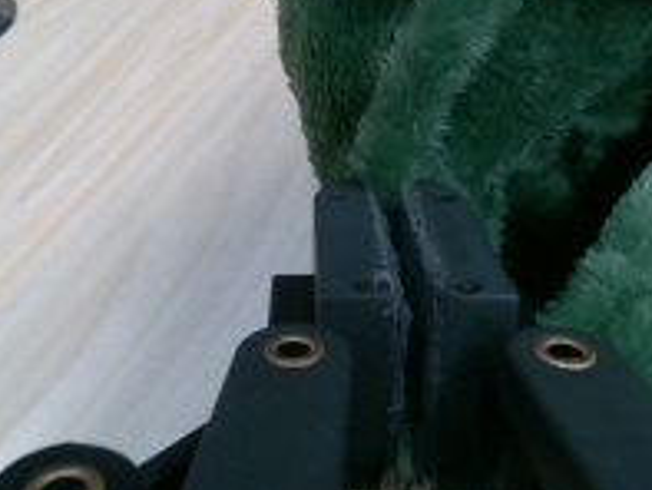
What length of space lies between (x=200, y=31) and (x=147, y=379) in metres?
0.160

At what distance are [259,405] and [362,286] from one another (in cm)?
2.1

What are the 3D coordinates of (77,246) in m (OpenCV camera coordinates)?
(-0.085, 0.000, 0.246)

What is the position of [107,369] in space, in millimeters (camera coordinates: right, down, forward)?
(-67, 38, 221)

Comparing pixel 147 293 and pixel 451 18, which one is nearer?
pixel 451 18

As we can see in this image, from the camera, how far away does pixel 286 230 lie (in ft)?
0.828

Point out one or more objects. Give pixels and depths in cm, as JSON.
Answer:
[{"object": "fleece", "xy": [481, 28], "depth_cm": 10.3}]

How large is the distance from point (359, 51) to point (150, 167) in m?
0.158

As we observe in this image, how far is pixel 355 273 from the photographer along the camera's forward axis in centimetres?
8.1

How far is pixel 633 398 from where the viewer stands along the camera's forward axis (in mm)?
65

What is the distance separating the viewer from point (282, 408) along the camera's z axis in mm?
63

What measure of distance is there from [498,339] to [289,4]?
0.083 metres

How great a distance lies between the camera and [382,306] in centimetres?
7.8

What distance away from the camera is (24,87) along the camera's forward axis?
28.7 centimetres

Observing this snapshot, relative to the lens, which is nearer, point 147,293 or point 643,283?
point 643,283

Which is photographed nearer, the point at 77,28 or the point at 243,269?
the point at 243,269

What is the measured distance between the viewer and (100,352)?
225 mm

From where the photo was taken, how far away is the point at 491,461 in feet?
0.261
